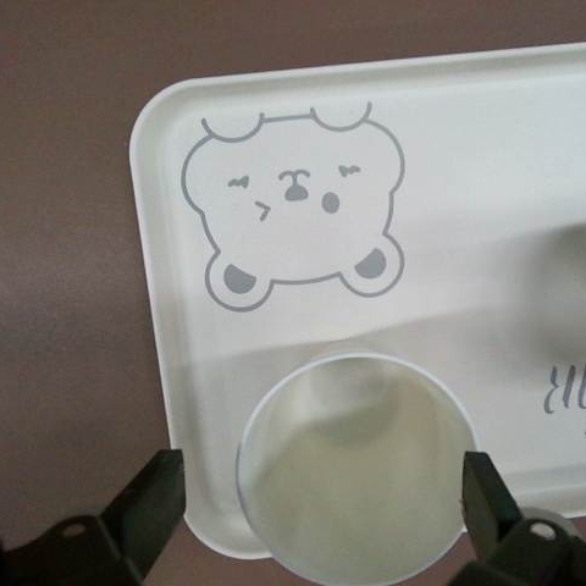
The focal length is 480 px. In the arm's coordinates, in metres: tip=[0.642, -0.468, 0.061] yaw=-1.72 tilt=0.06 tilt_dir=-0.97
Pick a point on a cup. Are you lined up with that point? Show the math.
Cup: pixel (353, 446)
Where the gripper would land: (326, 422)
Offset right in the image: about 0.013 m
Offset up in the image: about -0.011 m
Image right, in the arm's axes = (cos(yaw), sin(yaw)) = (cos(-1.72), sin(-1.72)) = (-0.149, -0.989)
Image up, in the arm's axes = (-sin(yaw), cos(yaw)) = (0.989, -0.149)
Move = offset right * image right + offset up * image up = 0.013 * (-0.149, -0.989) + (-0.011) * (0.989, -0.149) = (-0.013, -0.011) m
New position = tip + move = (0.642, -0.468) + (-0.013, -0.011) = (0.629, -0.479) m
Distance to move = sqrt((-0.013)^2 + (-0.011)^2) = 0.017 m
Lined up (within 0.02 m)? 0.017 < 0.02, so yes
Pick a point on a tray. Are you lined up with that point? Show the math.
Tray: pixel (420, 210)
Where the gripper would land: (326, 422)
Offset right in the image: about 0.047 m
Offset up in the image: about 0.100 m
Image right, in the arm's axes = (cos(yaw), sin(yaw)) = (cos(-1.72), sin(-1.72)) = (-0.149, -0.989)
Image up, in the arm's axes = (-sin(yaw), cos(yaw)) = (0.989, -0.149)
Move = offset right * image right + offset up * image up = 0.047 * (-0.149, -0.989) + 0.100 * (0.989, -0.149) = (0.092, -0.061) m
New position = tip + move = (0.642, -0.468) + (0.092, -0.061) = (0.734, -0.529) m
Distance to move = sqrt(0.092^2 + (-0.061)^2) = 0.110 m
Lined up (within 0.02 m)? 0.110 >= 0.02, so no
